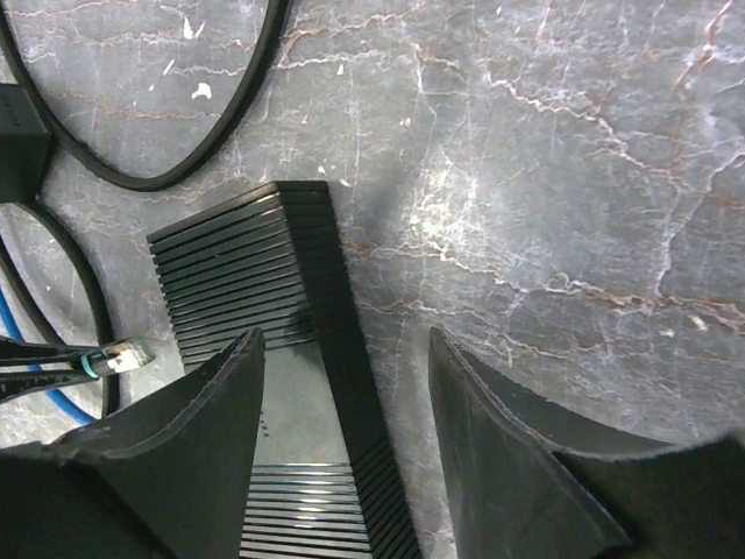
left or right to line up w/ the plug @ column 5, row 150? left
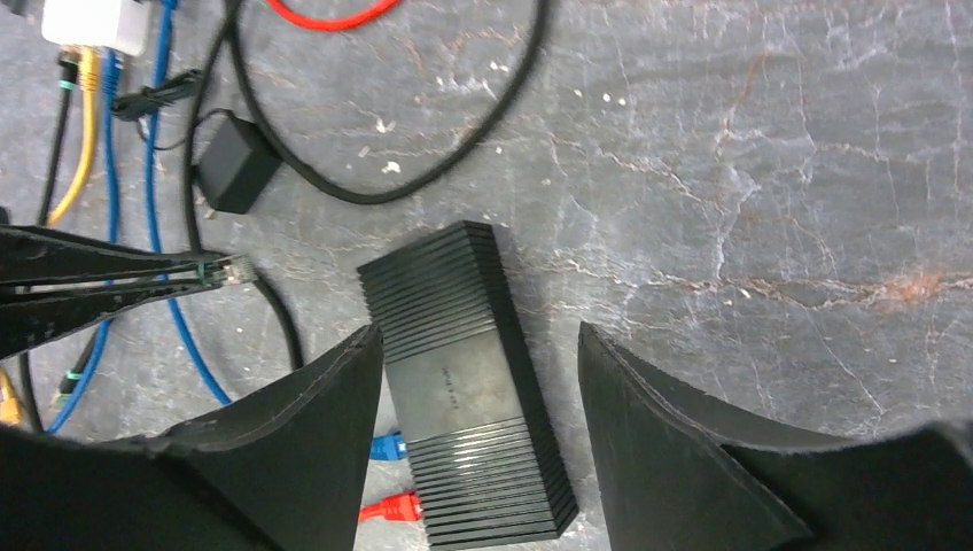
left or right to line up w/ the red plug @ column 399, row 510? left
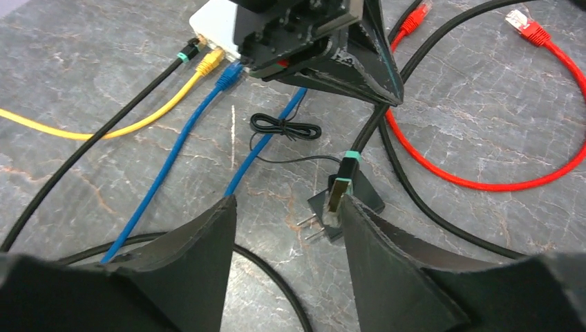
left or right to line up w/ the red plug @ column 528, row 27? right
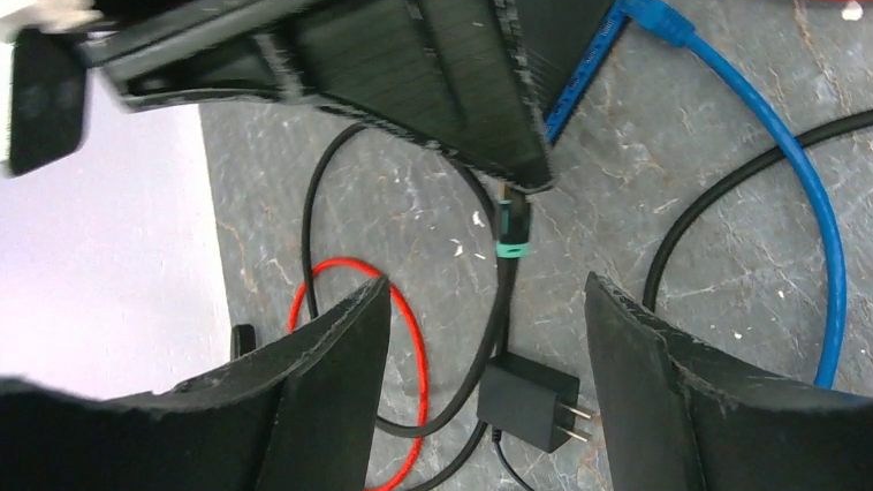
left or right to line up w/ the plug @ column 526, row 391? right
